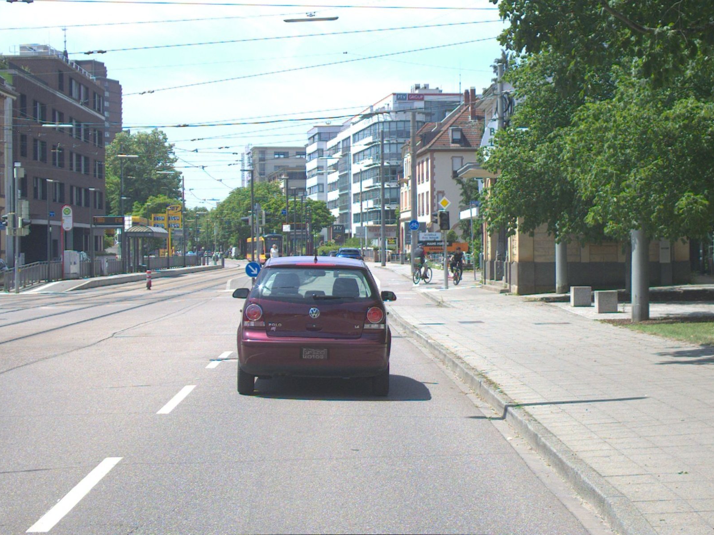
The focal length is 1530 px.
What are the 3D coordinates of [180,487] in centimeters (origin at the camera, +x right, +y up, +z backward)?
(-113, -140, -980)

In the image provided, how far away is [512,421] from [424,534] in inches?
237

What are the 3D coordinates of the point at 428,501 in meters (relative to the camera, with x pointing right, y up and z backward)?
(0.44, -1.44, -9.47)

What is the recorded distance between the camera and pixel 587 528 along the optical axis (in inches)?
338

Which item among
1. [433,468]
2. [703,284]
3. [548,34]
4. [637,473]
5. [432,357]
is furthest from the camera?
[703,284]

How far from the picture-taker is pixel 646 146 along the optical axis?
96.9 ft

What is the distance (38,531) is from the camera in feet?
27.4

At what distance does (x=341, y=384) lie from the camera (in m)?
15.3

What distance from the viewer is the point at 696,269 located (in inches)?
1922

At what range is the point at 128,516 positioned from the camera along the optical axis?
878 centimetres

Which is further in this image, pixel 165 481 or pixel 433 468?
pixel 433 468

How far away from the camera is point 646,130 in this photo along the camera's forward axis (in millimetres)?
28456

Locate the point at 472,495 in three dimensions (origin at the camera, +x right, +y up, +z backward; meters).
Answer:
(0.73, -1.44, -9.67)

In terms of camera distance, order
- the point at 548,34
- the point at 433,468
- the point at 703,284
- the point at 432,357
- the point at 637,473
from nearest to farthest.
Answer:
1. the point at 637,473
2. the point at 433,468
3. the point at 548,34
4. the point at 432,357
5. the point at 703,284

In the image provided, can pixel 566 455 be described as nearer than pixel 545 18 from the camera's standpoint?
Yes

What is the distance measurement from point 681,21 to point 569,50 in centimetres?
180

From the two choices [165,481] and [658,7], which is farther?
[658,7]

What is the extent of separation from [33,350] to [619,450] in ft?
52.5

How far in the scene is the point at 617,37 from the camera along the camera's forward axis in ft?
62.4

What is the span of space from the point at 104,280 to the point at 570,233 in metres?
32.0

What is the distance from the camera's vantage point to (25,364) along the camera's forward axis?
2169 cm

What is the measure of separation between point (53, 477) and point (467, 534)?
3417 millimetres

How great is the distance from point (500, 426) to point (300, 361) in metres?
2.27
